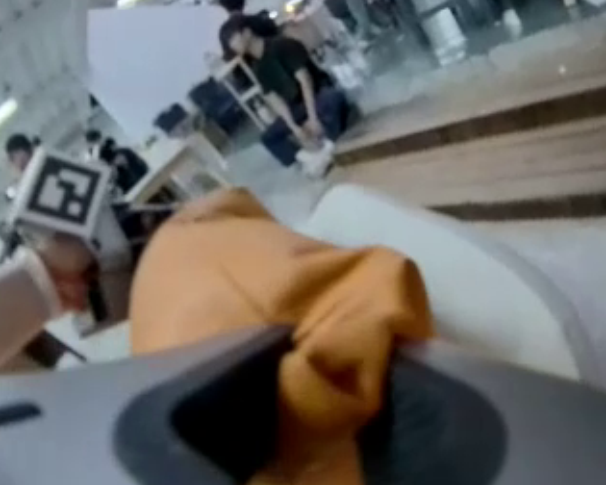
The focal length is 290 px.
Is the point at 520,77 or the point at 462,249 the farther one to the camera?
the point at 520,77

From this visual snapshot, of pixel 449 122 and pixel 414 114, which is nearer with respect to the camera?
pixel 449 122

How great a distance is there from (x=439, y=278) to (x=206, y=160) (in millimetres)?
1797

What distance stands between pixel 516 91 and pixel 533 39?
0.273 m

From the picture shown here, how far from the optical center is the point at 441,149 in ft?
3.431

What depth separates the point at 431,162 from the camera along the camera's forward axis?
1041mm

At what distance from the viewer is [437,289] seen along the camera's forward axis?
21.7cm

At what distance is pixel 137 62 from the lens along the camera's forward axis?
3.749 metres

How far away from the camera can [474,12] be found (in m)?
1.083

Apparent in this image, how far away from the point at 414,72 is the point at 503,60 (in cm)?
47.5

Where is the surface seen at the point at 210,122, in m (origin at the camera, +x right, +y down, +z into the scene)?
(-1.414, -1.775, 3.977)

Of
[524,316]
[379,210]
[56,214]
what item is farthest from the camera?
[379,210]

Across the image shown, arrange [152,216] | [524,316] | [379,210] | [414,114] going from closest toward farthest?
[524,316]
[152,216]
[379,210]
[414,114]

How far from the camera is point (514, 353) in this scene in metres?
0.160

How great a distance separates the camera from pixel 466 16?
3.605 feet

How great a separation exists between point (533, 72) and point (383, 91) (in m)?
0.770

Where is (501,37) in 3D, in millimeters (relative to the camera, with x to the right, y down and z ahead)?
(875, -852, 895)

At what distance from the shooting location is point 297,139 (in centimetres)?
194.6

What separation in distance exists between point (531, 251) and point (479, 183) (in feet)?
0.872

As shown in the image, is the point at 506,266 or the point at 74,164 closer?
the point at 506,266

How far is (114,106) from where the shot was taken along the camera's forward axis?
3.545 meters

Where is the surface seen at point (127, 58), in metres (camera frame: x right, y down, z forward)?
(-2.883, -2.832, 3.628)

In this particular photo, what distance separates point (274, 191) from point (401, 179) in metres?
1.289
